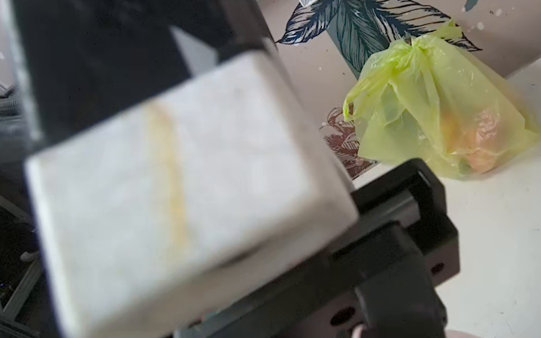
* **closest between the spot at pixel x=405, y=7 and the spot at pixel x=527, y=163:** the spot at pixel x=527, y=163
* **point-to-point distance the spot at pixel x=293, y=27–the spot at pixel x=405, y=7:** 19.5 centimetres
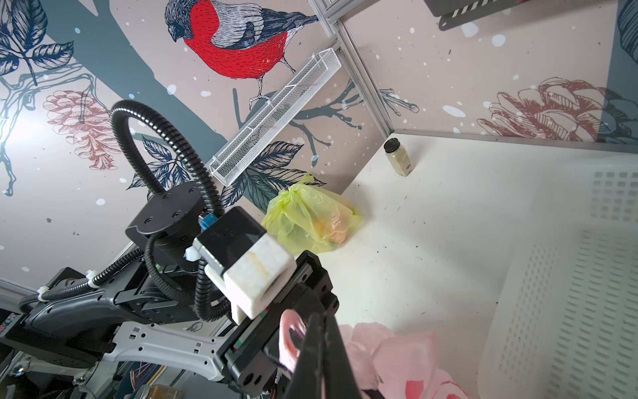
* **closest between the spot at pixel x=418, y=151 and the spot at pixel x=566, y=301:** the spot at pixel x=566, y=301
* **point-to-point distance the spot at pixel x=566, y=301–the spot at pixel x=231, y=34:** 83.6 centimetres
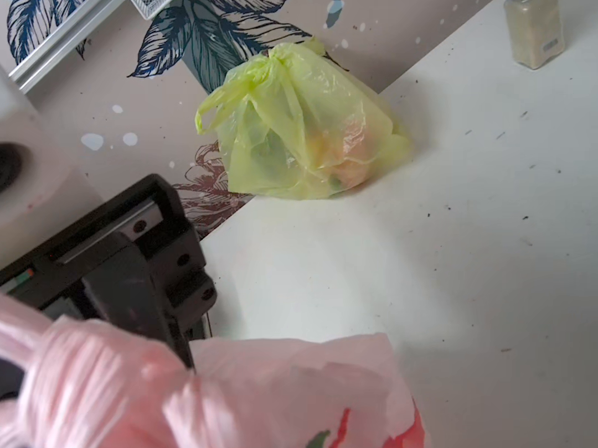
* **closest between the spot at pixel x=424, y=137 and the spot at pixel x=5, y=207:** the spot at pixel x=5, y=207
* **point-to-point distance the spot at pixel x=570, y=20–the spot at pixel x=563, y=31:** 6.8 centimetres
